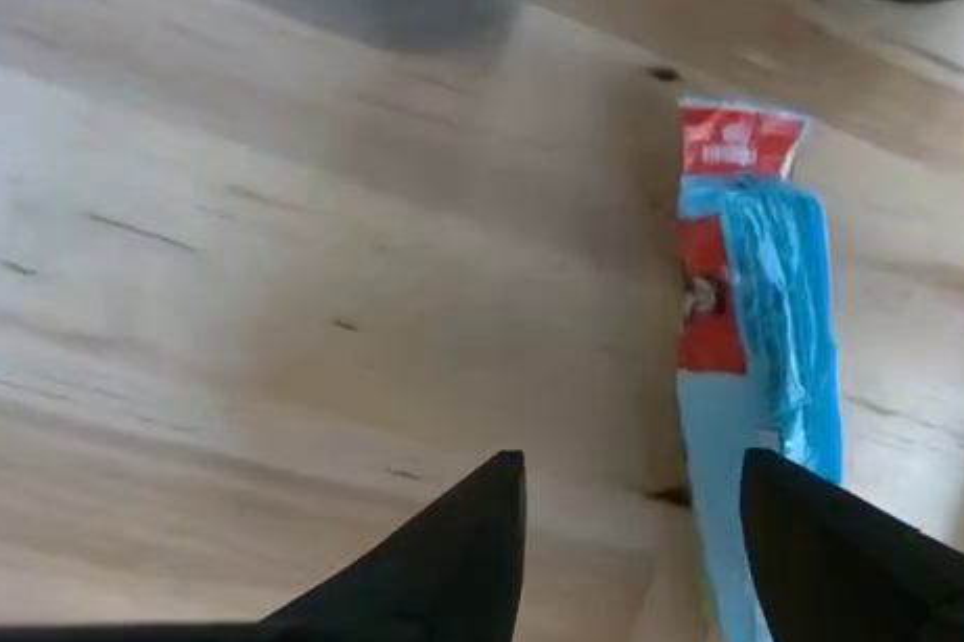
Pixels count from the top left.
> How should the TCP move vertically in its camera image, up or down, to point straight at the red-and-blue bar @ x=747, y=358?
Up.
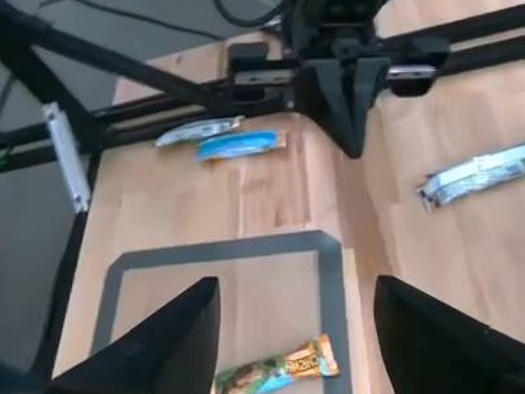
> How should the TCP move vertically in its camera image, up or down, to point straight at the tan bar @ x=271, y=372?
Down.
